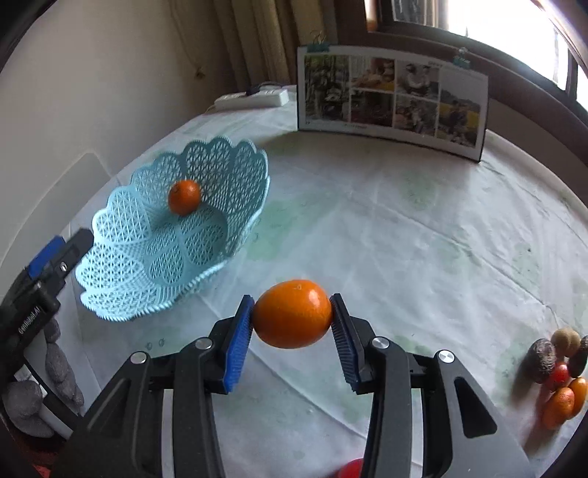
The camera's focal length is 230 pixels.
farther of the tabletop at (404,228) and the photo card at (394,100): photo card
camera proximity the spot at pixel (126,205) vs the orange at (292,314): orange at (292,314)
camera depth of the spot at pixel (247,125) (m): 0.37
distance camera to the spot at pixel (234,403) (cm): 12
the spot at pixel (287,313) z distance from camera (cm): 10
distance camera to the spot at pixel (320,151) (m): 0.28
